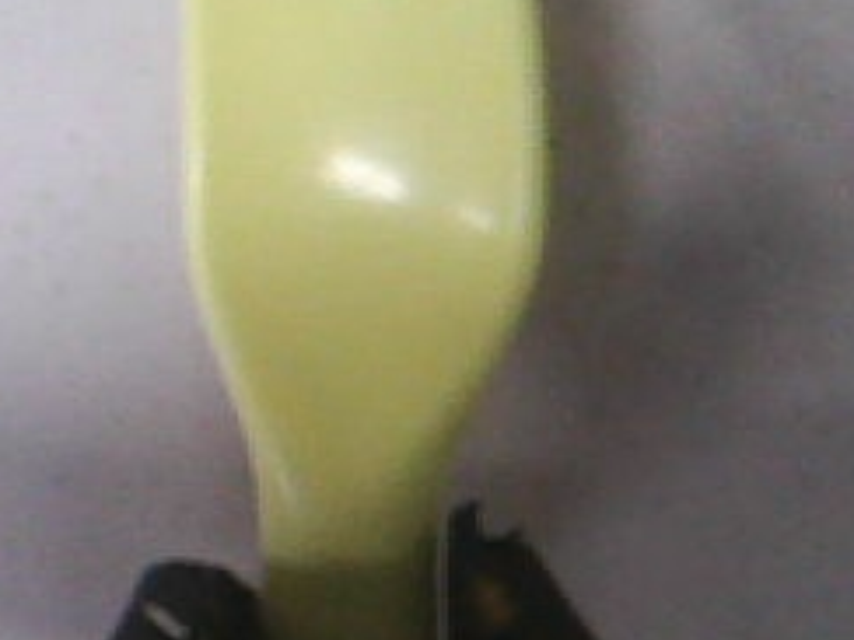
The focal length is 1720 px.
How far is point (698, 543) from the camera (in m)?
0.136
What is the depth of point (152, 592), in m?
0.110
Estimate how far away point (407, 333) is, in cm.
11.6
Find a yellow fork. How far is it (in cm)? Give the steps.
Pixel: (362, 103)
Endpoints: (215, 347), (502, 347)
Size in pixels = 502 − 215 = 287 px
Real size ≈ 2.0 cm
Depth = focal length × real size ÷ size in pixels = 1720 × 2.0 ÷ 287 = 12.0 cm
